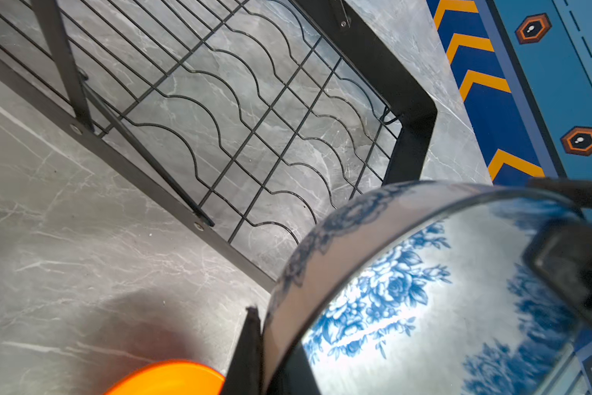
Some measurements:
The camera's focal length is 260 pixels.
<question>With the gripper at the image centre, which of its sides is more likely to bump the plain orange bowl at pixel column 172, row 384, left or right?</question>
<answer>left</answer>
<question>If the dish rack at pixel column 203, row 61 were pushed sideways toward the image's nearest edge, would it go right or left?</question>
<answer>left</answer>
